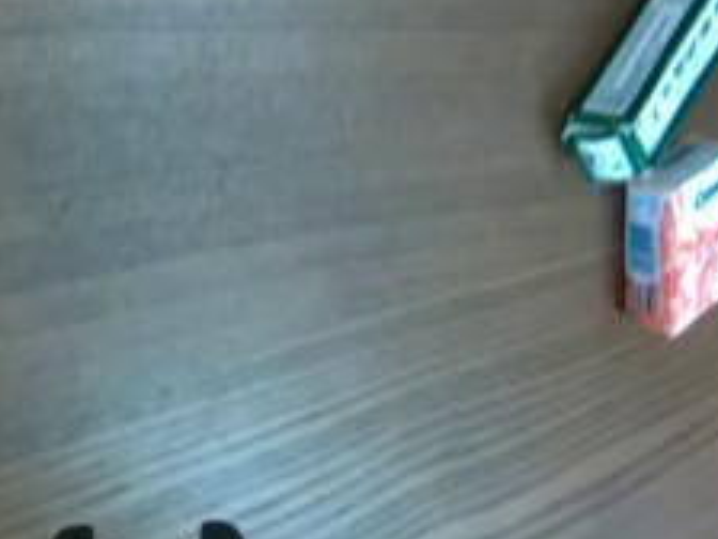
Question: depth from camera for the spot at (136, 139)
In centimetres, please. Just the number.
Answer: 27.1

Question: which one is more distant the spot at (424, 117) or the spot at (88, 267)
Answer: spot at (424, 117)

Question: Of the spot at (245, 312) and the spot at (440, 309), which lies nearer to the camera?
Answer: spot at (245, 312)

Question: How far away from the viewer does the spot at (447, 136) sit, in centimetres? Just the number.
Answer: 37.2

